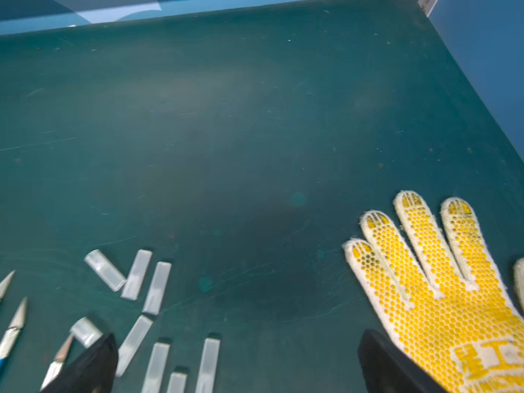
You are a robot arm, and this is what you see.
Q: Whether the yellow-dotted work glove is to the gripper's right.
A: yes
Q: Project the fingertip-to-yellow-dotted work glove vector onto the approach axis: how long is it? Give it in cm. Tell me briefly.
A: About 5.7 cm along the axis.
Q: To aim the TCP right at the yellow-dotted work glove, is that up or down in the image? Tell me briefly.
A: Shift down.
